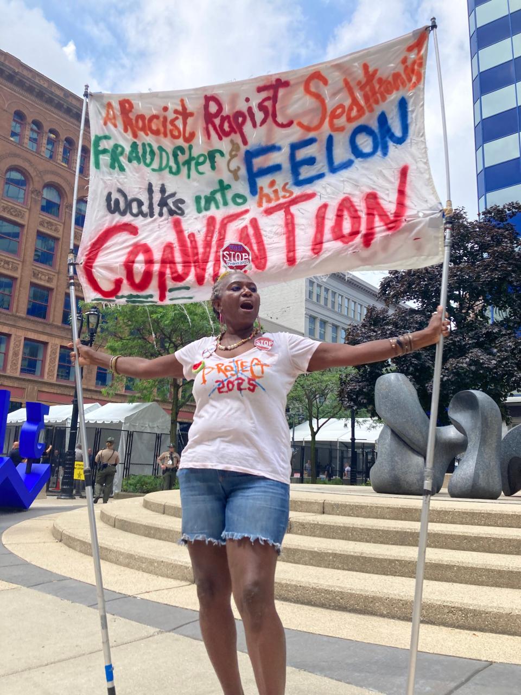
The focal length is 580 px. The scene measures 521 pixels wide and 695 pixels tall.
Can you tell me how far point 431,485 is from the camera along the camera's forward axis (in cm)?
262

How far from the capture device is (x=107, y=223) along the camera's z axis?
392 cm

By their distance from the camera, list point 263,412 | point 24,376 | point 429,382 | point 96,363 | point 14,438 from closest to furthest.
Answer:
point 263,412 → point 96,363 → point 429,382 → point 14,438 → point 24,376

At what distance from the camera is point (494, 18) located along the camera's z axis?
33.0 m

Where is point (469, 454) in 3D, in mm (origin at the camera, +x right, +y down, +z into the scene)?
(3341, 1712, 9250)

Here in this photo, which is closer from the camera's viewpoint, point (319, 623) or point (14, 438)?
point (319, 623)

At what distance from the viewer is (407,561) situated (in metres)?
4.82

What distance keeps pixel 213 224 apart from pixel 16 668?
285 centimetres

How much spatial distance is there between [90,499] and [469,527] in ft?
14.1

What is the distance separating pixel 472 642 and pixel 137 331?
22110 millimetres

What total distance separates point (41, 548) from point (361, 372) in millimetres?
15299

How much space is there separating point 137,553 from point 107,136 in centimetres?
393

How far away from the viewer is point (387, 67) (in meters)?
3.70

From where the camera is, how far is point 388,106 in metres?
3.66

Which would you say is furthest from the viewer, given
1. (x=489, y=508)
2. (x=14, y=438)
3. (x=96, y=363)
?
(x=14, y=438)

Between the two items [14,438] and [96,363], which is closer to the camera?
[96,363]

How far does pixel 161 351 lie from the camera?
2484cm

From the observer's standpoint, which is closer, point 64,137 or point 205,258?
point 205,258

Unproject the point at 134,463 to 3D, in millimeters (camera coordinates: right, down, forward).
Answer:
(-4830, 4454, 22266)

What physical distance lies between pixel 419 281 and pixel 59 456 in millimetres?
15348

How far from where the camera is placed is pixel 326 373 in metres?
32.2

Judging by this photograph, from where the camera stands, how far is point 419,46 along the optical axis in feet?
11.8

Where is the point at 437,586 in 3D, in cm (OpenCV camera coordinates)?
(139, 187, 455)
